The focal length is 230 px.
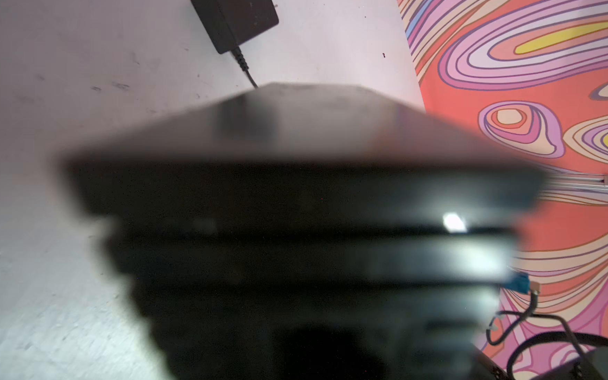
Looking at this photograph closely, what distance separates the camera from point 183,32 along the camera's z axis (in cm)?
15.9

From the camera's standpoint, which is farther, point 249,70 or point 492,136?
point 492,136

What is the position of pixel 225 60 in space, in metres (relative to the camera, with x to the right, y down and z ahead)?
(-0.060, -0.094, 0.182)

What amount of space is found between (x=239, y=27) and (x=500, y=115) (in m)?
0.70

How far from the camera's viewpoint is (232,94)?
0.623 ft

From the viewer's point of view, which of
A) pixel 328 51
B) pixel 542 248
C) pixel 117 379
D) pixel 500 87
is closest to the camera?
pixel 117 379

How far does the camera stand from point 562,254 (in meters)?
0.61

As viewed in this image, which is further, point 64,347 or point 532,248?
point 532,248

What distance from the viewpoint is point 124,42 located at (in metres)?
0.14

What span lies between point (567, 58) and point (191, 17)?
0.65 meters

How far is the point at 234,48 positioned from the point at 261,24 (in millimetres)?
28

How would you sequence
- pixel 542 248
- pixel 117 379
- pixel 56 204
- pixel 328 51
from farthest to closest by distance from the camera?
pixel 542 248 > pixel 328 51 > pixel 117 379 > pixel 56 204

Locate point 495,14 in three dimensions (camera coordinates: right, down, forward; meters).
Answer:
(0.350, -0.298, 0.406)

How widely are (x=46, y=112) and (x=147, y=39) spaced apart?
0.06 meters

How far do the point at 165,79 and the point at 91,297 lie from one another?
0.422 feet

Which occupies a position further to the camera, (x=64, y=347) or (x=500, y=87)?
(x=500, y=87)

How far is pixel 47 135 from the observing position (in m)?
0.12

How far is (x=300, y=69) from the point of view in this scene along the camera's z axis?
244 millimetres

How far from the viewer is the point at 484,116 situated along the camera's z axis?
0.60 metres

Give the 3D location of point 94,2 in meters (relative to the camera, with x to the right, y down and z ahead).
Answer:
(-0.109, -0.092, 0.126)

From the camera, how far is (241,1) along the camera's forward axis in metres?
0.16

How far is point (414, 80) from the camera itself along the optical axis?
1.683 feet

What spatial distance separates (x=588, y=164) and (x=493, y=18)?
1.747ft
